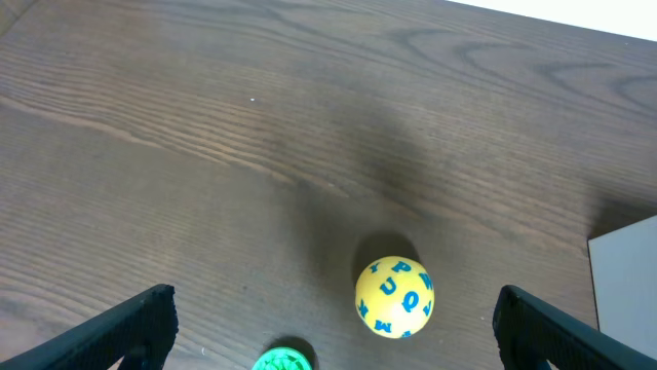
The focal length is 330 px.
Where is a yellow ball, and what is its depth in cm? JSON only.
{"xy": [393, 286], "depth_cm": 25.4}
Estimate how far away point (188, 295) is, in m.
0.312
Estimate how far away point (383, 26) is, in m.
0.465
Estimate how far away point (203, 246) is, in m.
0.332
